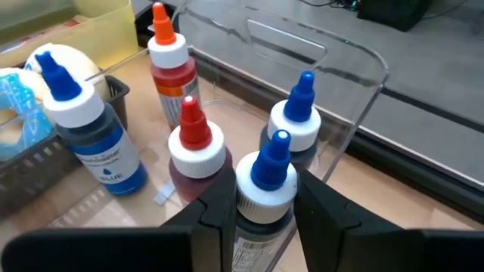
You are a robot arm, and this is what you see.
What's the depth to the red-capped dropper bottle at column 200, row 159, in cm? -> I'd say 12.4cm.
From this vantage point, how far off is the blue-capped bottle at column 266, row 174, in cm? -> About 9.1cm.
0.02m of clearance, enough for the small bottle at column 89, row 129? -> no
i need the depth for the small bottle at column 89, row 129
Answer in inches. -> The depth is 5.9in.
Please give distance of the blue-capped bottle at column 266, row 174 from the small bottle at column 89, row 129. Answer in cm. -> I get 11.9cm.
